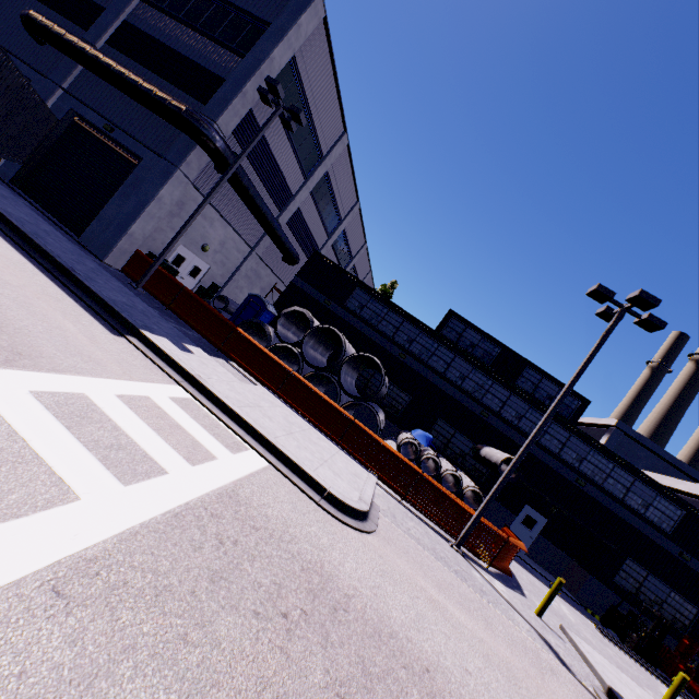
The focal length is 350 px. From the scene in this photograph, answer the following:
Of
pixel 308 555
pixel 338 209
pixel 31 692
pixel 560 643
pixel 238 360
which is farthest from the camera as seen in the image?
pixel 338 209

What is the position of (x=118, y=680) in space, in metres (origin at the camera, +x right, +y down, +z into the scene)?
(-1.60, 2.29, 2.42)

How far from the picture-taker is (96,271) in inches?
462

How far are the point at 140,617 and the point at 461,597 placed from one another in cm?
776

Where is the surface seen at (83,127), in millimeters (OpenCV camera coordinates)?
(-12555, -10493, 16500)

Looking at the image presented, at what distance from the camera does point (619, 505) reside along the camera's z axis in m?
19.0

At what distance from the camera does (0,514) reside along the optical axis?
2.88 metres

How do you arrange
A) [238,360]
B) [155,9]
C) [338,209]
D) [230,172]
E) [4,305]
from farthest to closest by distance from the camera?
1. [338,209]
2. [155,9]
3. [230,172]
4. [238,360]
5. [4,305]

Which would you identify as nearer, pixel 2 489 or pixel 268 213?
pixel 2 489

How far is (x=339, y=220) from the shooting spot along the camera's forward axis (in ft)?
100

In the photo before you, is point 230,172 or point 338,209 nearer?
point 230,172

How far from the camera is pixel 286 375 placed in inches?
532

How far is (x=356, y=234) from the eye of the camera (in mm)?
35562

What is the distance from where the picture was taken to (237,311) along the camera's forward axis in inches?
777

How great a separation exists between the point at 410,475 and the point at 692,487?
25.5 meters

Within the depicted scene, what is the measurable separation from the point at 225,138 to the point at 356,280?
1065 centimetres

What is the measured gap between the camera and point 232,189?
1823 cm

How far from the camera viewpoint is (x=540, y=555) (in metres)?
21.0

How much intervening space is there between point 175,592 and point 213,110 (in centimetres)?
1767

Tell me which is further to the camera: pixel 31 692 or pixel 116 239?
pixel 116 239

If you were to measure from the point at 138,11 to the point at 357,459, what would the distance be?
23.1m

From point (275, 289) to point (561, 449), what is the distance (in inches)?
872

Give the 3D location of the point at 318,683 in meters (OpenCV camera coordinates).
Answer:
(-0.31, 3.33, 3.48)
